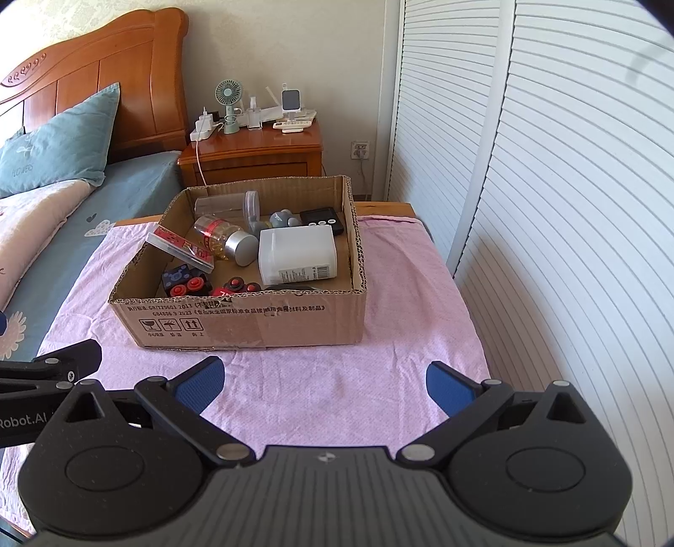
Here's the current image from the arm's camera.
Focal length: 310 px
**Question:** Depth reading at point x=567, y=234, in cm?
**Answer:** 34.9

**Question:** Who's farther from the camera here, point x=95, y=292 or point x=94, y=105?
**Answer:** point x=94, y=105

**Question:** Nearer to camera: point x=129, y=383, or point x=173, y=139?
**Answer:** point x=129, y=383

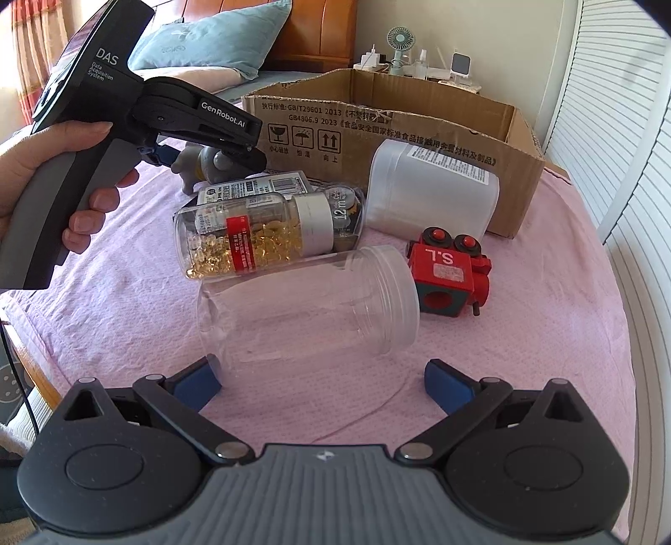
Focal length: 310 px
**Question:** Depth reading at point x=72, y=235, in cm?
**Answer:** 14.8

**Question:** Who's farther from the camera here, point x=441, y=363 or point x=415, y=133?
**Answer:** point x=415, y=133

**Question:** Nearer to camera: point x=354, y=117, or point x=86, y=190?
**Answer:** point x=86, y=190

